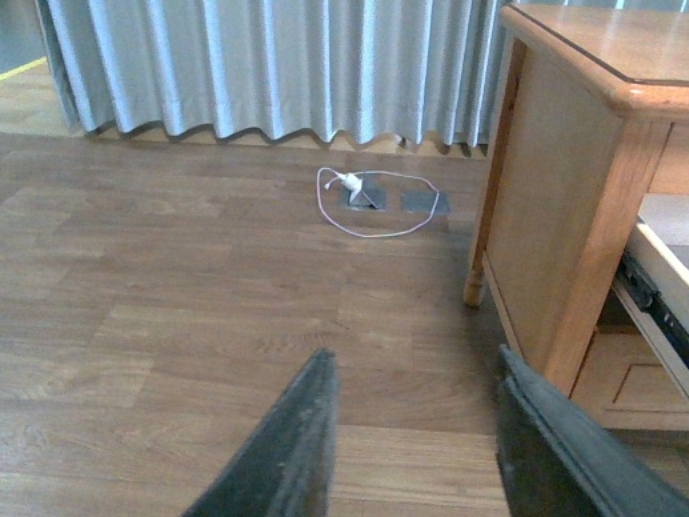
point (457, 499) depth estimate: 0.66 m.
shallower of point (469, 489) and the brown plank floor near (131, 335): Point (469, 489).
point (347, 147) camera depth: 1.67 m.
